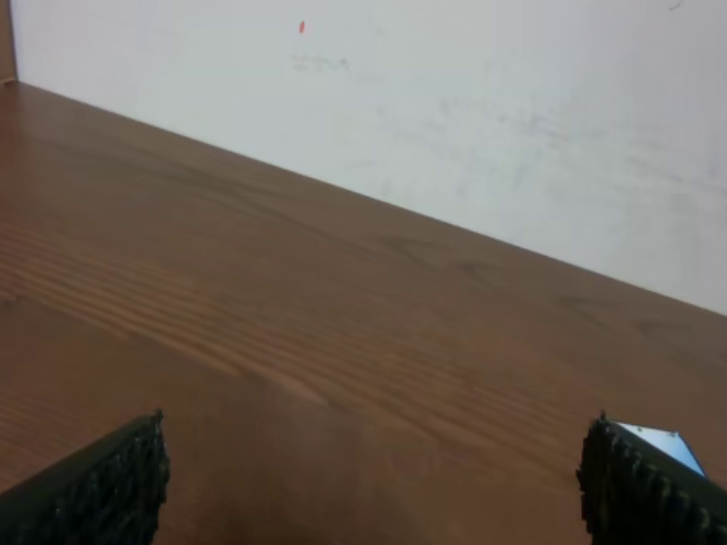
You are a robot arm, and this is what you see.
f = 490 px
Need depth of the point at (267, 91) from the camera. 59 cm.
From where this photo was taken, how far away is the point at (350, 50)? About 55 cm from the camera.
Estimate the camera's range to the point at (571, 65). The point at (571, 65) sits about 51 cm away.
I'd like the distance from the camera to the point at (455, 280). I'd estimate 50 cm.
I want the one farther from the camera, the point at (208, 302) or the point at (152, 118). The farther one is the point at (152, 118).
